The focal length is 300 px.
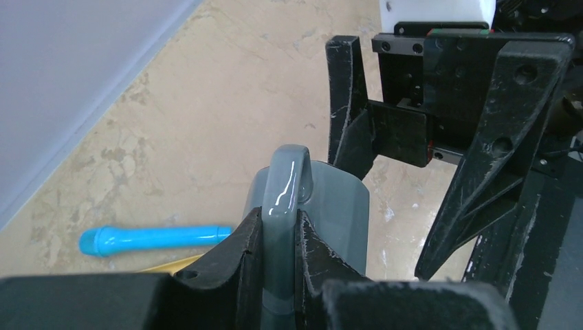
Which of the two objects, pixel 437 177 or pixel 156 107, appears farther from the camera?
pixel 156 107

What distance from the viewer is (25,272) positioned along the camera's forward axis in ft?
1.567

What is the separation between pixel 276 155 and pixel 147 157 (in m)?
0.485

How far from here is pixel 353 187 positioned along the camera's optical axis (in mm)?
174

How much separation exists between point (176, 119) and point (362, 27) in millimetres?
428

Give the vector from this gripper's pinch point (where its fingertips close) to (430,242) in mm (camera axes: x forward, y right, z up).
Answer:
(5, 78, -15)

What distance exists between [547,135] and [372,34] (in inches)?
14.59

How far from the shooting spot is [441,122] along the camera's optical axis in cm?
19.3

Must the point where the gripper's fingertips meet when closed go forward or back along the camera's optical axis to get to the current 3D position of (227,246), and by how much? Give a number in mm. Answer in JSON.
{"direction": "back", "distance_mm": 52}

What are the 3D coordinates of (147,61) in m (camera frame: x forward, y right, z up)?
(0.613, -0.311, 0.222)

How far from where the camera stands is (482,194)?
0.502 ft

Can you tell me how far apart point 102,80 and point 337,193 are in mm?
610

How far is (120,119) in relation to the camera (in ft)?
1.859

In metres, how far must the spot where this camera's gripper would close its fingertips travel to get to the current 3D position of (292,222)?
0.028

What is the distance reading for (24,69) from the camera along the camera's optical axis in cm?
45.9

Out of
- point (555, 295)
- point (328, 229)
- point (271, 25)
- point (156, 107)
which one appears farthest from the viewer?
point (271, 25)

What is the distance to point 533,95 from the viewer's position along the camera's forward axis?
0.404ft

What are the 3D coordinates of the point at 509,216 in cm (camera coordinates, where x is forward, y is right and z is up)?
(47.9, 34.9, -8.0)

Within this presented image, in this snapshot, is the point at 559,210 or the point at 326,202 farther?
the point at 559,210

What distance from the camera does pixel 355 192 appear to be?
173 mm

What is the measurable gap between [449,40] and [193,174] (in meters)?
0.464

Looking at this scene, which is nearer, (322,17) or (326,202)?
(326,202)

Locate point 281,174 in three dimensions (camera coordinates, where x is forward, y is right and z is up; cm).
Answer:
(12.7, -0.6, -0.3)

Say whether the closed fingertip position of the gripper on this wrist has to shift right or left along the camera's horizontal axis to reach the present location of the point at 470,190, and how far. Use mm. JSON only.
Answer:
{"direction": "right", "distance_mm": 94}

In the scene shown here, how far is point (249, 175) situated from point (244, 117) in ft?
0.385

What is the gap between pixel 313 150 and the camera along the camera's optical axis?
533 millimetres

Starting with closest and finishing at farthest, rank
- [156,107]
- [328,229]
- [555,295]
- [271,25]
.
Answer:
[328,229]
[555,295]
[156,107]
[271,25]
